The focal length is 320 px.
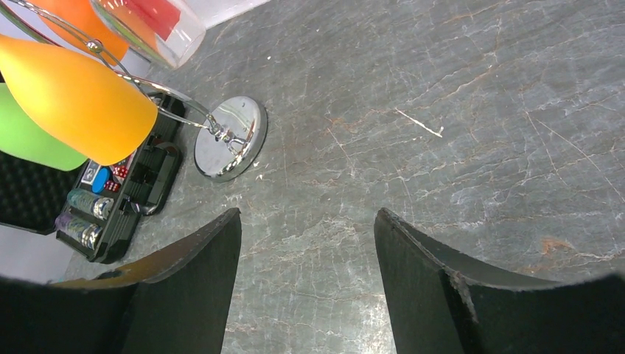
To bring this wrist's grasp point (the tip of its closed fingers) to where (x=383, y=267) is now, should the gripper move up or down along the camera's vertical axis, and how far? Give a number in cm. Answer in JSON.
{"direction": "down", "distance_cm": 2.0}

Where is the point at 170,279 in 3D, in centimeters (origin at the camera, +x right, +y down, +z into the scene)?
(-3.3, 2.4, 7.4)

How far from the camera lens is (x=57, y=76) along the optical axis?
24.8cm

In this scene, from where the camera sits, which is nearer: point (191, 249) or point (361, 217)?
point (191, 249)

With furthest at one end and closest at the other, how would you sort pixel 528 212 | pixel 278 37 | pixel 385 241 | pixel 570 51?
pixel 278 37, pixel 570 51, pixel 528 212, pixel 385 241

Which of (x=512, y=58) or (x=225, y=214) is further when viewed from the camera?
(x=512, y=58)

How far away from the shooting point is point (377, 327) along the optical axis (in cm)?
29.0

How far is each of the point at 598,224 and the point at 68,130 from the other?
41.8cm

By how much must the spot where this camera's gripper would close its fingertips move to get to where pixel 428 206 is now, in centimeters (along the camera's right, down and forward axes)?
(11.4, 1.1, 15.5)

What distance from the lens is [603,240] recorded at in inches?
8.95

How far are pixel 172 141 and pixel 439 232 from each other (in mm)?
524

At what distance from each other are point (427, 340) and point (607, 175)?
0.253 metres

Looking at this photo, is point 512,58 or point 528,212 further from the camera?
point 512,58

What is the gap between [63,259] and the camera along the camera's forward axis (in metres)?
0.748

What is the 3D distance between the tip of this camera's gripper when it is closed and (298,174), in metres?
0.264

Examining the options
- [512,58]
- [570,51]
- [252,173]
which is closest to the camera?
[570,51]

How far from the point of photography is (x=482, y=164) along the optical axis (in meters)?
0.292

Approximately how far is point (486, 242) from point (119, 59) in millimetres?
484

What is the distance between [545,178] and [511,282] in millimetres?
247

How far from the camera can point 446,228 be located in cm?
28.9

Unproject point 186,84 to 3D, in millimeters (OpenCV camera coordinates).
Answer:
(-267, -201, 683)

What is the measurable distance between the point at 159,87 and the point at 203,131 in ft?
0.479

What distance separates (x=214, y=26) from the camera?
2.342ft

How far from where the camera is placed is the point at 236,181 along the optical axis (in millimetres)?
473

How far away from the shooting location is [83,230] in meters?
0.562

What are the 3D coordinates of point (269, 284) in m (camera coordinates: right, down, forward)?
(-0.049, 0.125, 0.373)

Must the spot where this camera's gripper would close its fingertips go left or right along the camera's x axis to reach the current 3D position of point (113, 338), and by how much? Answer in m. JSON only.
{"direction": "left", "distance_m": 0.034}
